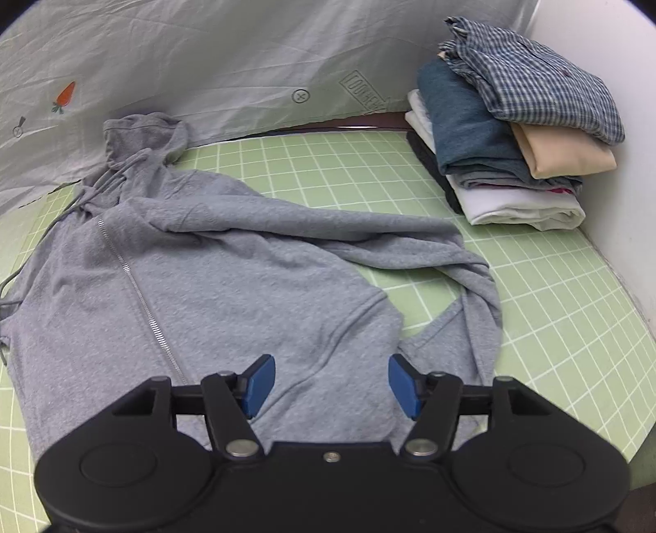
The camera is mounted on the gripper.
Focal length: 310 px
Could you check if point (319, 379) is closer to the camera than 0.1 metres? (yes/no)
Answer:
No.
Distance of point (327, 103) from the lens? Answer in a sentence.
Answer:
Looking through the camera, point (327, 103) is about 47.0 centimetres away.
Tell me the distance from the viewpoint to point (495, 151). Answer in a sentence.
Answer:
Looking through the camera, point (495, 151) is about 30.9 centimetres away.
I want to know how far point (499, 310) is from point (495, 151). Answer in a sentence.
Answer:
Going straight from point (499, 310) to point (495, 151) covers 19.3 centimetres.
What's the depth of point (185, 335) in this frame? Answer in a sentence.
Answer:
Seen from the camera, point (185, 335) lies at a depth of 23.3 centimetres.
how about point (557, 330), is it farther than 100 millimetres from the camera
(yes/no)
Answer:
Yes.
